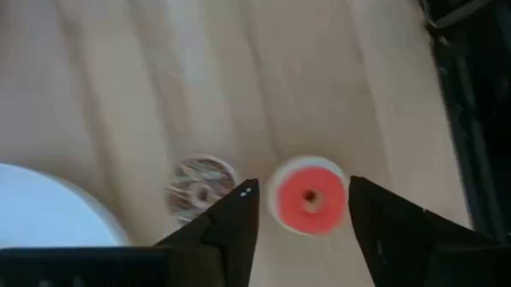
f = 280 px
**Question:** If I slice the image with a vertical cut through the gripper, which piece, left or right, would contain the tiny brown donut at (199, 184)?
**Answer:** left

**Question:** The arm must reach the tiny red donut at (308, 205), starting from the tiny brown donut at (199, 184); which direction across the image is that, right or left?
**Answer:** right

